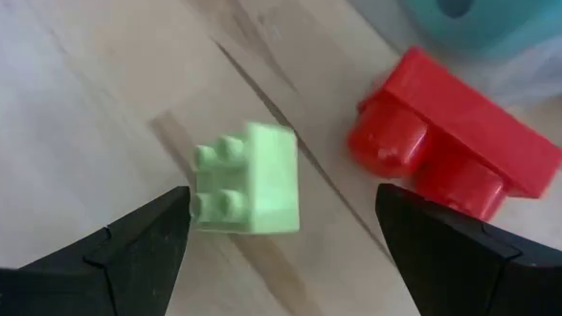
Question: If the pale green block located at x=245, y=202 were turned to face the red two-stud block located at x=434, y=135, would it be facing to the right or left in the photo?
Answer: right

Question: Which direction, right or left, must x grow across the image so that the pale green block located at x=245, y=202 gets a larger x than the red two-stud block located at x=434, y=135?
Answer: left

Question: Treating the image as a 2D array with row 0 at the bottom, is the red two-stud block located at x=434, y=135 in a higher-numbered row than the pale green block located at x=245, y=202?
Answer: yes

